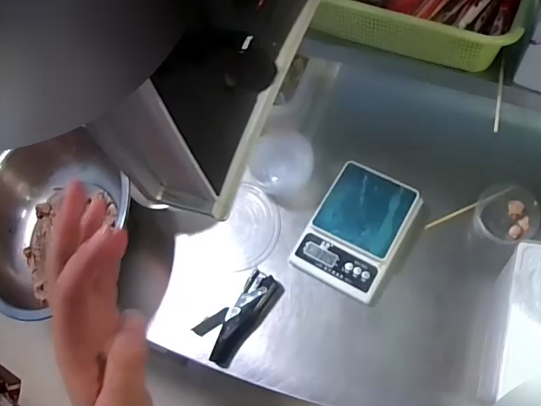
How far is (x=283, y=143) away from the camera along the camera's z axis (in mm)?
839

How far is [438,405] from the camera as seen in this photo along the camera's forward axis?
64.8cm

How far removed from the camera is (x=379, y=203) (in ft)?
2.48

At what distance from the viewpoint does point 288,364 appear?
71.7cm

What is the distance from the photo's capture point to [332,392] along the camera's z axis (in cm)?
68.1

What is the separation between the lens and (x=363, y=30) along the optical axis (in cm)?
59.2

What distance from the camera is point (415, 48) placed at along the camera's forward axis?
0.57 meters

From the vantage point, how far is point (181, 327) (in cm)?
76.8

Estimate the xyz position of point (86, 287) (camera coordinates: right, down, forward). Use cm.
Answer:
(-10.1, 4.5, 23.3)

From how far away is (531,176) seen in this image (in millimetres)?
804
